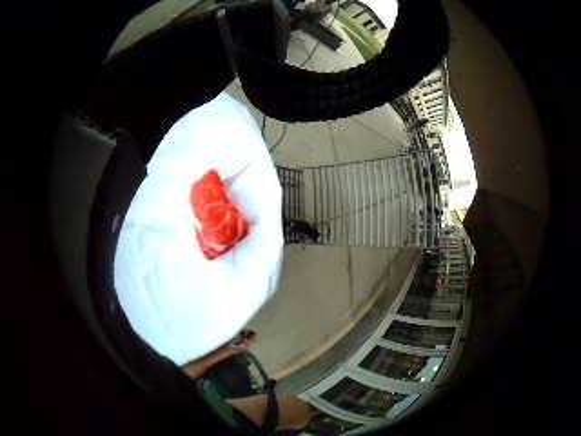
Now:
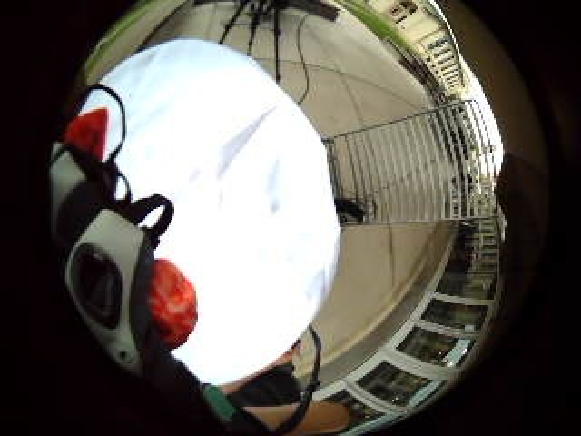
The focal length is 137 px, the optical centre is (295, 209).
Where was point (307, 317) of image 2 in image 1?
[258, 303]
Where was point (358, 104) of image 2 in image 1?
[335, 138]
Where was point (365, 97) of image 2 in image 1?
[344, 132]
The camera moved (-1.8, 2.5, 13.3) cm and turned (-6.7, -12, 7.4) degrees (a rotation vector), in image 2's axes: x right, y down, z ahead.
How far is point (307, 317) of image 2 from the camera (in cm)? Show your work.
Same point in image 1: (258, 303)
Lens distortion: too large to triangulate
Depth ~ 18.2 cm
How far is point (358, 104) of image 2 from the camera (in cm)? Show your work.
Same point in image 1: (335, 138)
Lens distortion: too large to triangulate
Depth ~ 115.2 cm
